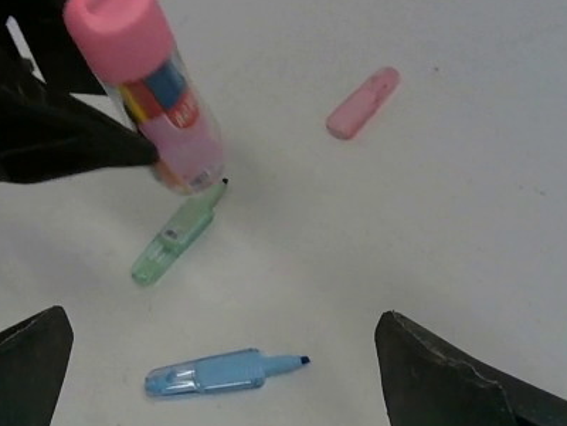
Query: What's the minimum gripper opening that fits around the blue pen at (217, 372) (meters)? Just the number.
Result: 0.026
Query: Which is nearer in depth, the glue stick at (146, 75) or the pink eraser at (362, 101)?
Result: glue stick
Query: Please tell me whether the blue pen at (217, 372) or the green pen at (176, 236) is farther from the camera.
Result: green pen
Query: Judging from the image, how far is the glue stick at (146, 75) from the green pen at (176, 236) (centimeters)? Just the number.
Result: 19.7
